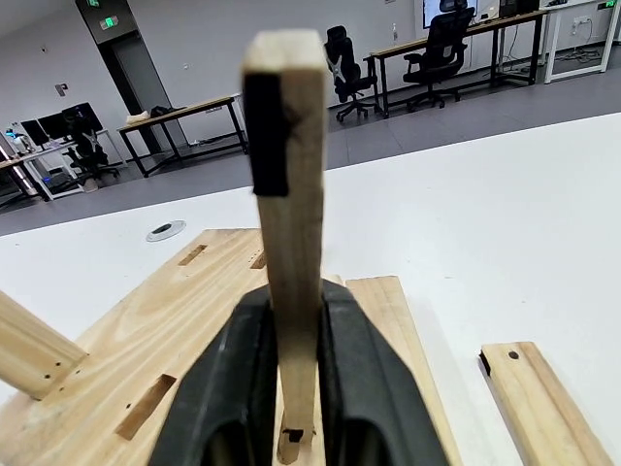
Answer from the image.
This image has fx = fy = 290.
**I wonder if the point at (x=277, y=339) is further away from the camera than the short wooden stick located at (x=292, y=194). Yes or no?**
Yes

**Tell me the distance from the camera to the point at (x=64, y=395).**
0.159 meters

**The point at (x=543, y=271) or the point at (x=400, y=214): which one is farther away from the camera?**
The point at (x=400, y=214)

**Depth to the point at (x=25, y=326), please.**
0.162 meters

**How much farther into the scene does the point at (x=93, y=273) lie than the point at (x=173, y=260)?**
0.121 meters

**What distance is there between the short wooden stick located at (x=292, y=194) and the point at (x=25, y=326)?**
0.194 meters

